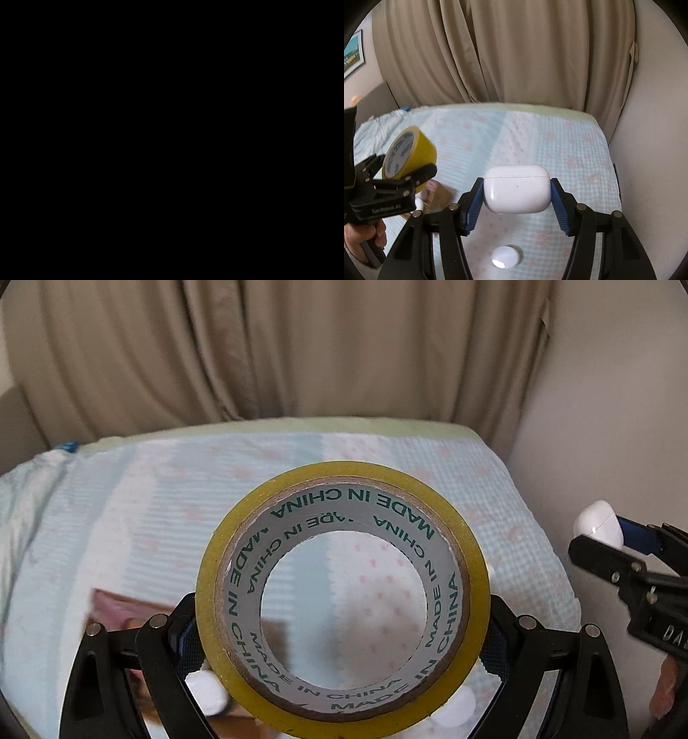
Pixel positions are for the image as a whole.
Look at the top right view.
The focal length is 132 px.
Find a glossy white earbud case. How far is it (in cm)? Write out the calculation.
Location: (517, 190)
Endpoints: (483, 190), (551, 189)
Size in the image = sqrt((551 - 483)**2 + (190 - 189)**2) = 68 px
Real size ~ 5.6 cm
Distance from the camera = focal length * real size / size in the image = 132 * 5.6 / 68 = 10.9 cm
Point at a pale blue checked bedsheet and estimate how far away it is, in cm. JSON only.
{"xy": [570, 146], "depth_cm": 48.1}
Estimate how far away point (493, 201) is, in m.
0.10
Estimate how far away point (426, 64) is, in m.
0.62
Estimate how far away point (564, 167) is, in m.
0.42
